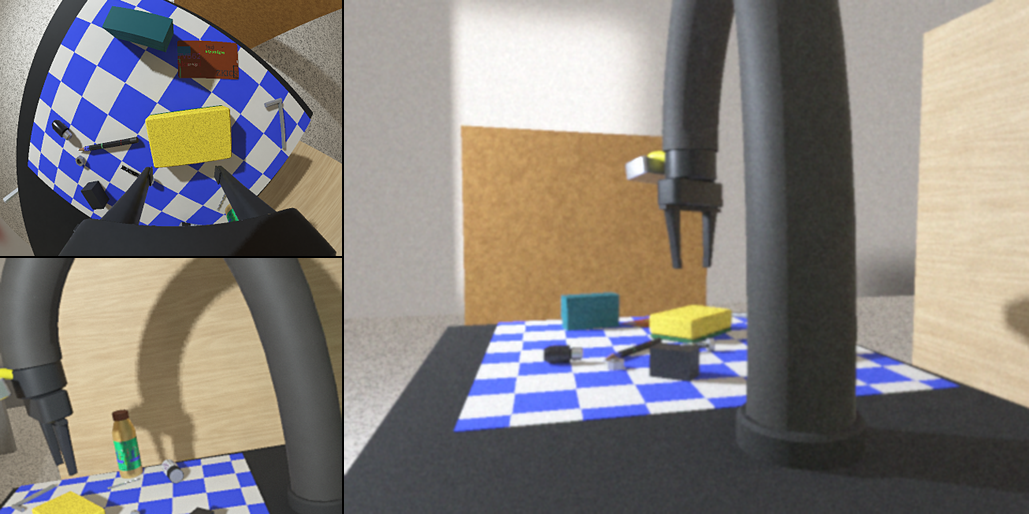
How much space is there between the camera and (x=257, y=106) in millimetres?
206

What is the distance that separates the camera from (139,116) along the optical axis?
0.216 meters

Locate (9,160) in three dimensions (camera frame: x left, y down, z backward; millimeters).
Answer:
(1969, 417, -1113)

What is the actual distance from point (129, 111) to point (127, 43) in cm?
10.0

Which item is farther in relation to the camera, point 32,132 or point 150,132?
point 32,132

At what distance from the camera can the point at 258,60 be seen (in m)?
0.189

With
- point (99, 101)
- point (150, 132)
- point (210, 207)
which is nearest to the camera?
point (150, 132)

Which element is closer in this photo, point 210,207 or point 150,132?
point 150,132

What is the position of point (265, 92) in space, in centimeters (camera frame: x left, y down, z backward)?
(-14.2, -5.3, -20.0)

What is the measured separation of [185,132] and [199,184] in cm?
10.7

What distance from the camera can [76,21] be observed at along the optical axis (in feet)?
0.589

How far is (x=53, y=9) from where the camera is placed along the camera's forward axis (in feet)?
2.377

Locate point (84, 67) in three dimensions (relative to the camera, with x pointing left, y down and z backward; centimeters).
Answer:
(13.4, -9.3, -20.0)

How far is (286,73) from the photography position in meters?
0.812

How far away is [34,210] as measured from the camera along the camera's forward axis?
30.3 cm

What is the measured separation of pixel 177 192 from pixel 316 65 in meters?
1.395

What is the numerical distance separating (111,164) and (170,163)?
4.17 inches

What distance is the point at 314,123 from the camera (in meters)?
0.885

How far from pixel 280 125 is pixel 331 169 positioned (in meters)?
0.393

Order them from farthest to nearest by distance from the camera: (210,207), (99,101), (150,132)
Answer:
1. (210,207)
2. (99,101)
3. (150,132)

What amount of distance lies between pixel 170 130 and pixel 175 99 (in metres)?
0.047

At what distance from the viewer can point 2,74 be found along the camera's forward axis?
0.860 metres
